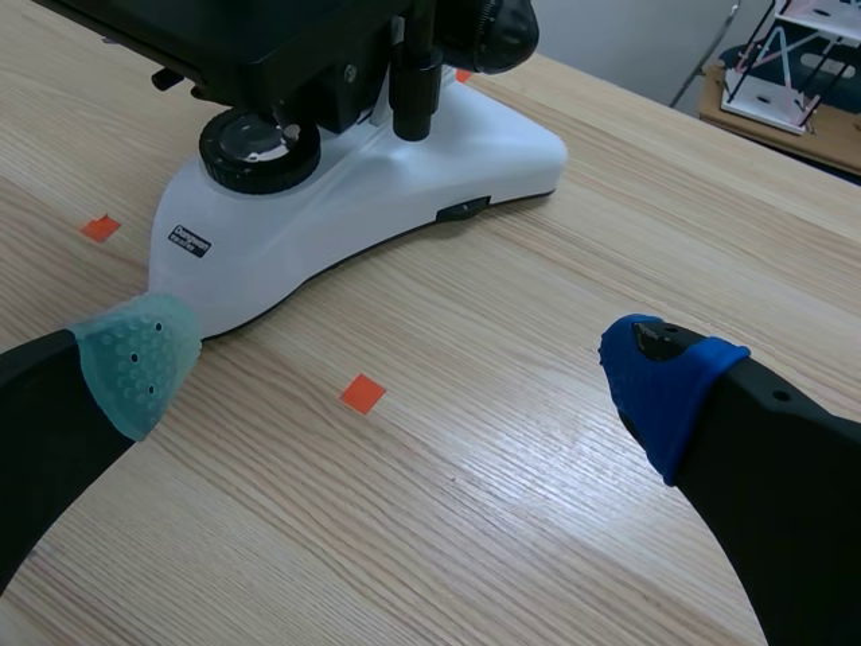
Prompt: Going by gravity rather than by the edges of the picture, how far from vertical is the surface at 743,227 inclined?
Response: 90 degrees

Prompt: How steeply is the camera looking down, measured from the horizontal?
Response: 57 degrees

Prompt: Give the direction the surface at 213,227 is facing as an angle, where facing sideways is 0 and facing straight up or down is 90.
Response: 61 degrees

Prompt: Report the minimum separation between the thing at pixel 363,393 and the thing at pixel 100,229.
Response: 195 millimeters

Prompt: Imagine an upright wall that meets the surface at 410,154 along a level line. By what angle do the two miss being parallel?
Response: 66 degrees

